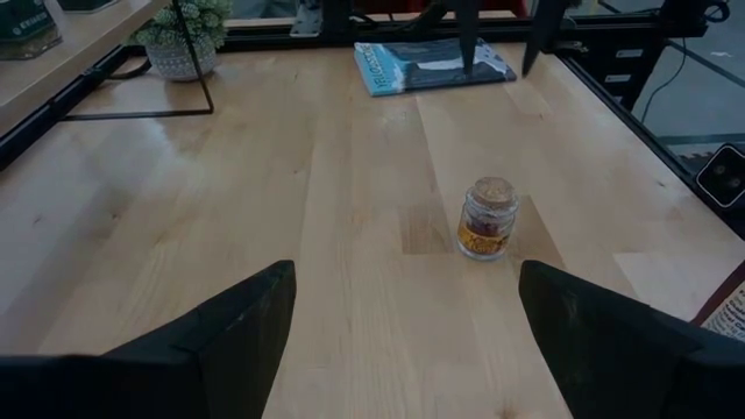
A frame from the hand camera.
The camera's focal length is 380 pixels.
Asked which side of the small cork-topped spice jar seen at (490, 207) the green-lidded spice jar seen at (29, 34) is on, which answer would be a lie, right or left? Format: JSON
Answer:
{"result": "right"}
Taking x to grow rightward, would the offset dx = x_centre - x_object for the green-lidded spice jar seen at (29, 34) be positive or negative? Format: JSON
Answer:
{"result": "positive"}
If a curtain were drawn across the photo starting from the left edge, would the small cork-topped spice jar seen at (490, 207) be hidden before the centre is? Format: JSON
Answer:
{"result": "no"}
Reading the photo as a north-up map, which of the green-lidded spice jar seen at (29, 34) or the small cork-topped spice jar seen at (490, 207) would you reach first when walking in from its northern edge? Format: JSON
Answer:
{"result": "the green-lidded spice jar"}
If the photo is trimmed a little at a time from the top, which of the green-lidded spice jar seen at (29, 34) or the small cork-topped spice jar seen at (490, 207) gets cut off first? Format: JSON
Answer:
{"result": "the green-lidded spice jar"}
